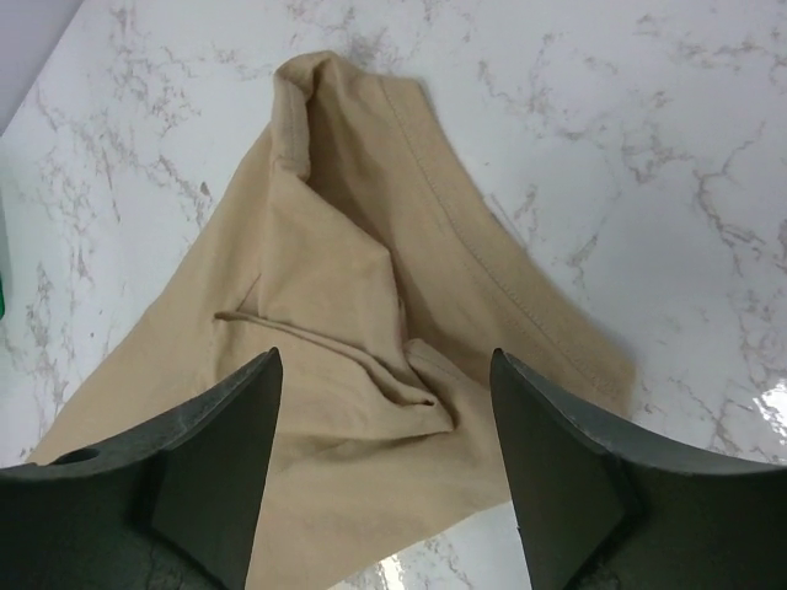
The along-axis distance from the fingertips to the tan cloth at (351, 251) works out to 10.5 cm.
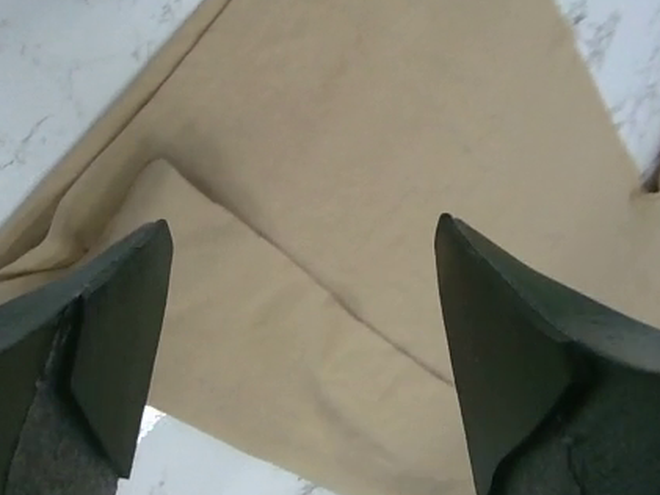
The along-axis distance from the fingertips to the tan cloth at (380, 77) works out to 17.6 cm.
